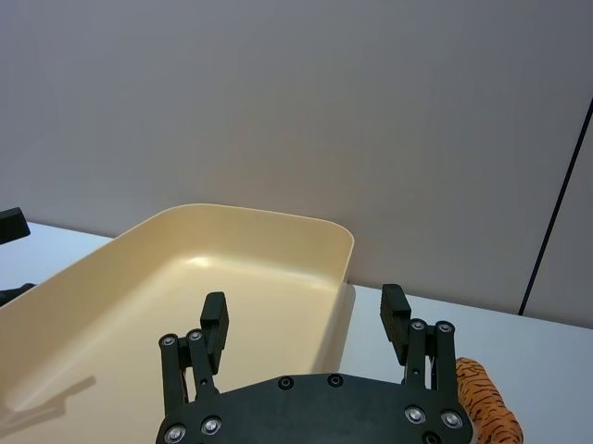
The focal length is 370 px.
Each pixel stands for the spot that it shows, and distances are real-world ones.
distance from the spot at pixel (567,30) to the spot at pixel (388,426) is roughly 352 mm
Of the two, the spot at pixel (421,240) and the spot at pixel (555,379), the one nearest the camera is the spot at pixel (555,379).
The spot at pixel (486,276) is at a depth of 408 mm.
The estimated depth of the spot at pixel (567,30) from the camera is 298 mm.
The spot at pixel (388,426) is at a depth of 101 mm.
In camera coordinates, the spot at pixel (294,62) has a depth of 376 mm.
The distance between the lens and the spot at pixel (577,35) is 297 mm.
